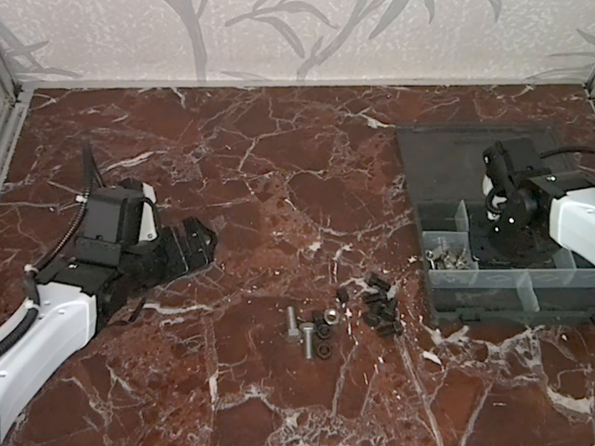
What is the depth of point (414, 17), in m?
1.165
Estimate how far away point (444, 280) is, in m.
0.953
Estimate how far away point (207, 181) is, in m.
1.090
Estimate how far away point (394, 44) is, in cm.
121.3
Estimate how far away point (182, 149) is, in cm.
113.8
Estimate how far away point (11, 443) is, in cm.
81.9
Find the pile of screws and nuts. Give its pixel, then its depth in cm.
(315, 341), 89.4 cm
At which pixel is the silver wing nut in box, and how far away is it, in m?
(443, 257), 0.964 m
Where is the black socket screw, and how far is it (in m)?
(381, 305), 0.932 m
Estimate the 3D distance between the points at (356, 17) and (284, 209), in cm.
39.1
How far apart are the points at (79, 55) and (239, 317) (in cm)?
62.4
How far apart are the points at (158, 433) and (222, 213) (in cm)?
35.4
